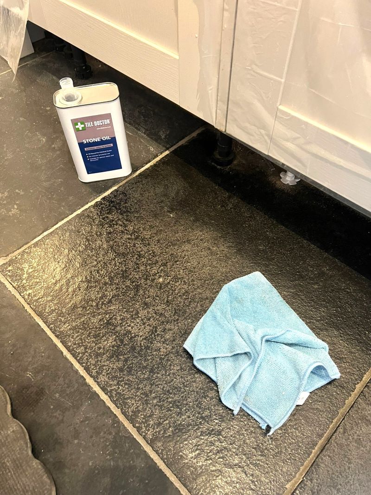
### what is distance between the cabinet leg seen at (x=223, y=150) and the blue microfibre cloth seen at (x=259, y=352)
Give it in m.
0.501

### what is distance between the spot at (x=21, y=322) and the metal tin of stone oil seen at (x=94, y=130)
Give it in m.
0.407

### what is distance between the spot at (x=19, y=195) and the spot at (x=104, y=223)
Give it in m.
0.206

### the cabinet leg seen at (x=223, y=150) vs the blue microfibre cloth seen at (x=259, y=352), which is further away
cabinet leg

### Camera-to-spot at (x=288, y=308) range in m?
1.006

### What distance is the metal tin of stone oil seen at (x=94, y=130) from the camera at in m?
1.119

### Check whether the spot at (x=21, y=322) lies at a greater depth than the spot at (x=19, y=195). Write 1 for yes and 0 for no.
0

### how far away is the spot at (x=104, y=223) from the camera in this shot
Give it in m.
1.152

